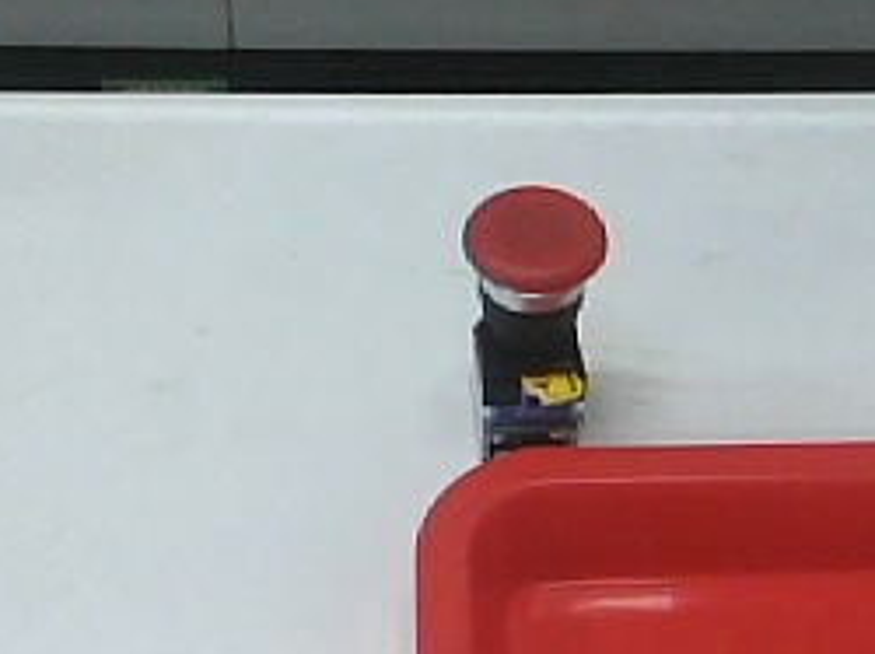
Input: Quick check: the red button wider than 20 mm? Reply YES or NO.
Output: YES
Input: Say the depth of the red button. (Unit: millimeters) Reply in plain English.
Output: The range from the camera to the red button is 456 mm.
